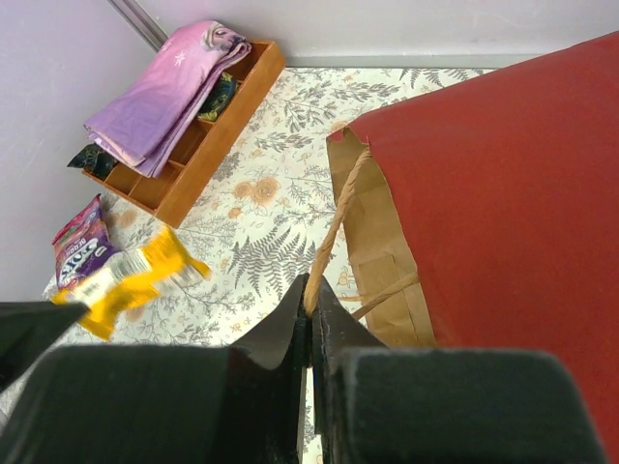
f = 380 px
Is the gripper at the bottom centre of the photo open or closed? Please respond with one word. Closed
Find the real distance, not the image one, between the folded pink-purple cloth located at (164, 87) and the spot at (43, 250). Measure in cm. Answer in a sentence. The segment joining the folded pink-purple cloth located at (164, 87) and the spot at (43, 250) has a length of 39.2 cm.
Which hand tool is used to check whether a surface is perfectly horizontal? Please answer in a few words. A spirit level
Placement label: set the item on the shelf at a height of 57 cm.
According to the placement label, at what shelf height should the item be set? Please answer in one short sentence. The item should be set at a shelf height of 57 cm.
How much farther from the camera is the spot at (346, 55) than the spot at (161, 334)? Measure in cm. Answer in a sentence. Along the optical axis, the spot at (346, 55) is offset behind the spot at (161, 334) by 8.5 cm.
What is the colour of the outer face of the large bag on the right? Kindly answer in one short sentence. The outer face of the bag is red.
is the spot at (299, 60) further away than 30 cm from cam
Return a boolean. true
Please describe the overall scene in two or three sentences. A black gripper at the bottom centre holds the twisted handle of a large red and brown bag on a surface with a fern pattern. To the left are a brown compartmented organiser with a folded pink-purple cloth resting on it and a purple packet. A blurred dark gripper at the left edge appears to be holding a yellow and white packet.
